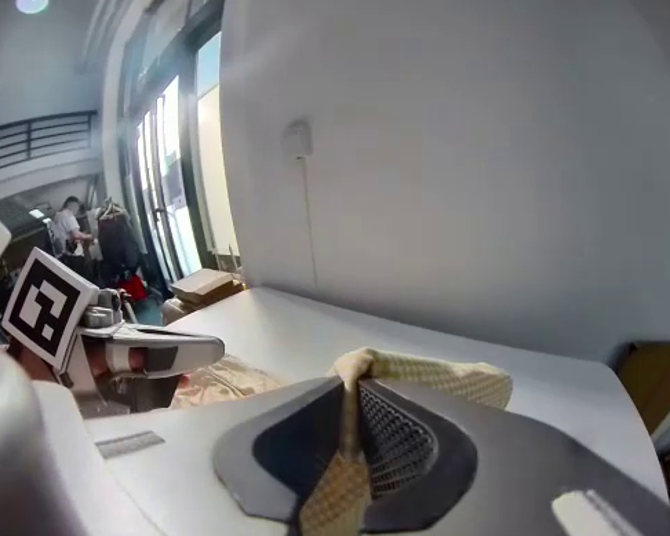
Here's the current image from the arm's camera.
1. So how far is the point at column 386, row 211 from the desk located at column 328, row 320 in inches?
about 13.4 inches
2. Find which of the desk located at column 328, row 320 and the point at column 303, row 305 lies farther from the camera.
the point at column 303, row 305
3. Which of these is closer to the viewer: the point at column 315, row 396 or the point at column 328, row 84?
the point at column 315, row 396
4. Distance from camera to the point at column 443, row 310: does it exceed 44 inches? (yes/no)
no
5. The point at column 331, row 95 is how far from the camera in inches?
about 19.6 inches
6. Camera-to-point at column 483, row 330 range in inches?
about 18.8 inches
